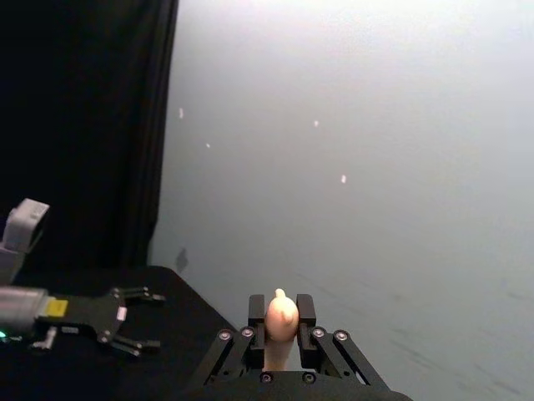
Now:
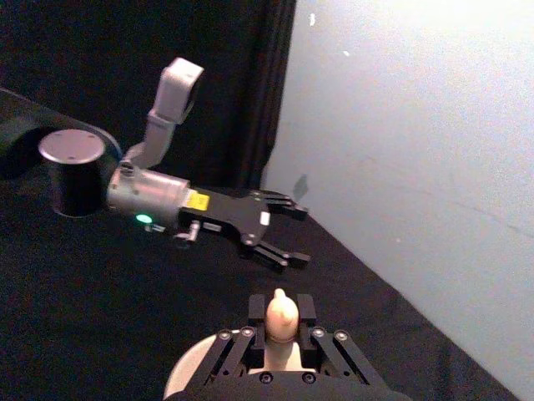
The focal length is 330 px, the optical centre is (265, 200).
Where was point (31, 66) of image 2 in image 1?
out of view
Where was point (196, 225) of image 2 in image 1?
[53, 332]
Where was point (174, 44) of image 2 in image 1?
[47, 135]
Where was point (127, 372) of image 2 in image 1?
out of view
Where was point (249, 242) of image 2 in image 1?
[104, 339]
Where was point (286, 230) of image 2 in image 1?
[165, 306]
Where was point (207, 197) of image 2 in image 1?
[65, 302]
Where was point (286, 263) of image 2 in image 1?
[138, 353]
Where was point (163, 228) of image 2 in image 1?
[20, 337]
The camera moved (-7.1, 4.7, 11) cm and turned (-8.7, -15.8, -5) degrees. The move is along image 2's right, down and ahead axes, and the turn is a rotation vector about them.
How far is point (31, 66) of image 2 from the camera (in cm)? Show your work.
In image 1: out of view, so can't triangulate
Depth by eye ≈ 71.4 cm
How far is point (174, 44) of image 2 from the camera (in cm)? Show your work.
In image 1: (47, 135)
Lens distortion: small
With the camera's turn undone = (47, 135) rotated by (8.7, 15.8, 5) degrees = (162, 79)
Shift in y = 79 − 44 = 35 px
Pixels from centre = 79 − 200 = -121 px
Depth = (focal length × move down − pixels from centre × move ahead) / shift = (330 × 4.7 − (-121) × 11) / 35 = (1551 − (-1331)) / 35 = 2882 / 35 = 82.3 cm
